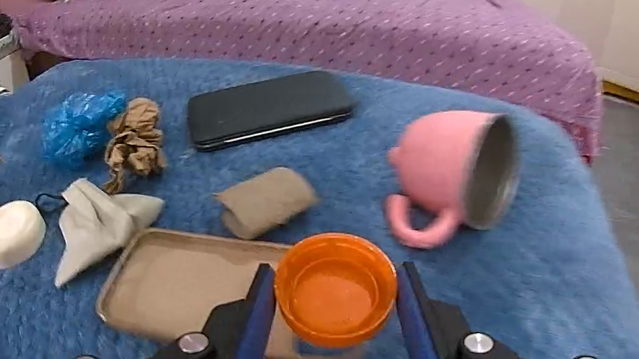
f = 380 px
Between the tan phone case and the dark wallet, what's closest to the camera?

The tan phone case

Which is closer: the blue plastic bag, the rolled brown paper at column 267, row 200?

The rolled brown paper

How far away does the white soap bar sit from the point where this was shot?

~7.6 inches

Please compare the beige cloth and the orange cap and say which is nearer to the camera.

The orange cap

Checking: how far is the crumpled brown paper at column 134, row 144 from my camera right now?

~10.5 inches

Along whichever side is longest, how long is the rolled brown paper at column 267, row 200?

~2.5 inches

